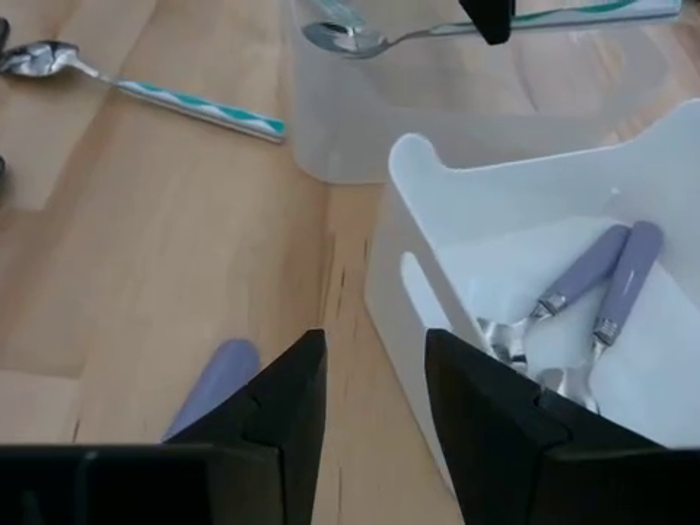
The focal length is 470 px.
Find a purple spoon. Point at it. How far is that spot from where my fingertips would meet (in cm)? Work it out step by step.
Where the fingertips would meet: at (386, 345), depth ≈ 10.9 cm
Purple spoon: at (207, 390), depth ≈ 18.7 cm
Forward = object depth − fingertip depth = 18.7 − 10.9 = 7.8 cm
Right of the fingertips ≈ -6.3 cm
Down from the fingertips ≈ 3.1 cm
Straight-line distance = √(forward² + right² + down²) = √(7.8² + (-6.3)² + 3.1²) = 10.5 cm
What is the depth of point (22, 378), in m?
0.182
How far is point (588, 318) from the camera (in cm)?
23.8
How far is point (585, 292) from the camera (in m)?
0.244
